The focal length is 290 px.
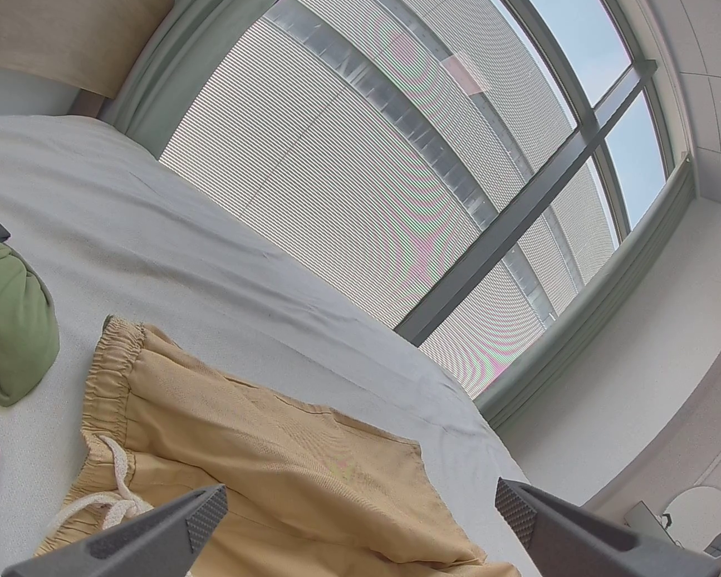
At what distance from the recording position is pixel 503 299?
4.940 ft

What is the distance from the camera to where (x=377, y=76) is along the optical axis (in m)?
1.037

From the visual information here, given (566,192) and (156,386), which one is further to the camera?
(566,192)

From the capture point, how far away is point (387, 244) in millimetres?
1326

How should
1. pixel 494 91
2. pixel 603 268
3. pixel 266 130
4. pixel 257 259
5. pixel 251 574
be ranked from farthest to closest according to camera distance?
pixel 603 268
pixel 494 91
pixel 266 130
pixel 257 259
pixel 251 574

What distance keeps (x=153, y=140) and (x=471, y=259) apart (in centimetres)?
142.8

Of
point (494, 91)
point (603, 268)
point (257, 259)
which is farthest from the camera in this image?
point (603, 268)

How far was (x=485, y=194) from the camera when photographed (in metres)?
1.369

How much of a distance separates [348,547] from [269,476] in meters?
0.106

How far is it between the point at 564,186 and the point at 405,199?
868 millimetres

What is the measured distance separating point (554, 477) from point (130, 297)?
2180 millimetres

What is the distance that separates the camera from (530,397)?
1.704 metres

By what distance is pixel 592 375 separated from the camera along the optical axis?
5.107ft

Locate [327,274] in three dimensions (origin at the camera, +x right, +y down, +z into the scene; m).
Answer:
(-0.145, -0.063, 1.297)

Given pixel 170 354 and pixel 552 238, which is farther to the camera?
pixel 552 238

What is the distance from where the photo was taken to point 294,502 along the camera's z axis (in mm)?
157

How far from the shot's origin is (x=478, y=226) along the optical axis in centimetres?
142.9

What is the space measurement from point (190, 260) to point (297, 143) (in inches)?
31.20

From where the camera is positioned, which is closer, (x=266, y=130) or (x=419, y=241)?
(x=266, y=130)

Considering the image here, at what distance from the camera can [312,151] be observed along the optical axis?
108.5cm

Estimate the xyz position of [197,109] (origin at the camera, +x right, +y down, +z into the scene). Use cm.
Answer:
(-57.4, -67.0, 90.0)

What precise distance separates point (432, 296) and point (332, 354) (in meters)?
1.011

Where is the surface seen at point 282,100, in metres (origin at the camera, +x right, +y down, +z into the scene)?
(-0.279, -0.704, 0.983)
